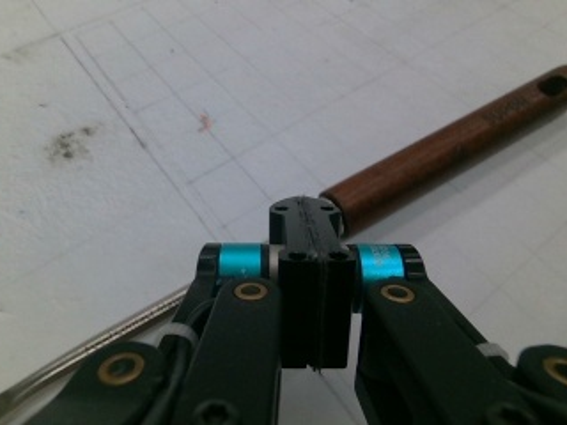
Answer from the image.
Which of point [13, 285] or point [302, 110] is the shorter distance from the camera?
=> point [13, 285]
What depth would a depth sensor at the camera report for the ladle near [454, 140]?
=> ~14.6 cm
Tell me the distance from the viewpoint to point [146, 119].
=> ~16.3 cm
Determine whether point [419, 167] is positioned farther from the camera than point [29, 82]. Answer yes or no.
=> no
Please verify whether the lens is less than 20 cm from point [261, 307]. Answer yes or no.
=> yes
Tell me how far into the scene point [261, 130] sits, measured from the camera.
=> ~16.1 cm
